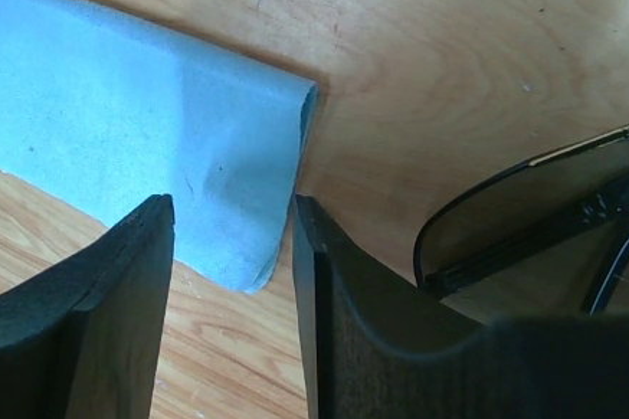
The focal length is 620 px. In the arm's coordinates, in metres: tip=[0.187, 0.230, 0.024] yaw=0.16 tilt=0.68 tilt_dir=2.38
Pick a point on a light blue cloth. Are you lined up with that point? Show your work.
Light blue cloth: at (98, 104)
Spot straight below the gripper: (246, 198)
Error right in the picture ≈ -0.045 m
Error up in the picture ≈ 0.018 m
Picture right, in the arm's axes = (cos(yaw), sin(yaw)) = (cos(0.16), sin(0.16)) = (0.987, 0.159)
Picture up, in the arm's axes = (-sin(yaw), cos(yaw)) = (-0.159, 0.987)
Move = error right * picture right + error up * picture up = -0.045 * (0.987, 0.159) + 0.018 * (-0.159, 0.987) = (-0.047, 0.011) m
Target = tip + move = (0.187, 0.230) + (-0.047, 0.011) = (0.140, 0.241) m
Distance to move = sqrt((-0.047)^2 + 0.011^2) = 0.048 m
Lined up (within 0.02 m)? 0.048 >= 0.02, so no
